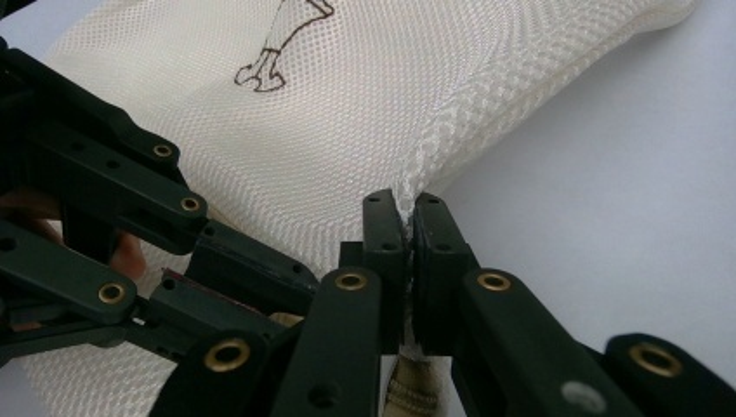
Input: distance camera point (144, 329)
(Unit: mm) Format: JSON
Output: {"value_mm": 103}
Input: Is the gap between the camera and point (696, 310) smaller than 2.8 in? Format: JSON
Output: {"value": false}
